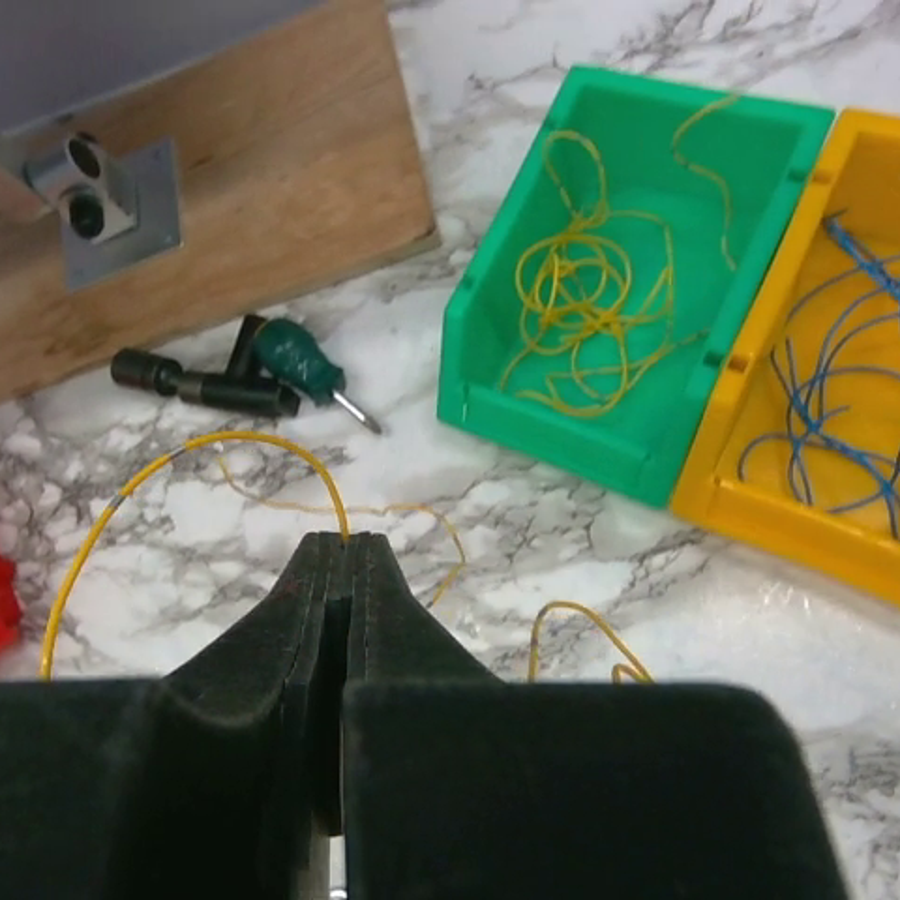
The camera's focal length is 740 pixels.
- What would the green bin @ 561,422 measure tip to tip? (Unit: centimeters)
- 18.3 centimeters
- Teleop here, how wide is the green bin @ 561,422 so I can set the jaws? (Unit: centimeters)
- 11.8 centimeters
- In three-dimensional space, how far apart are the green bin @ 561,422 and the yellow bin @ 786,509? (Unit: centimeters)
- 10.0 centimeters
